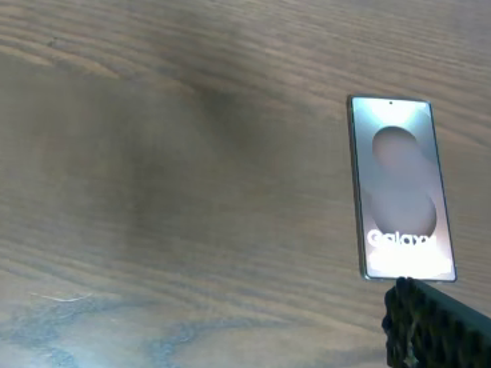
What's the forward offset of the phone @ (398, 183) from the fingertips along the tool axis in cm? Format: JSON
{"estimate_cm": 26}
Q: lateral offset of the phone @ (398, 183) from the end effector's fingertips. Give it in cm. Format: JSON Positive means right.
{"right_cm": 19}
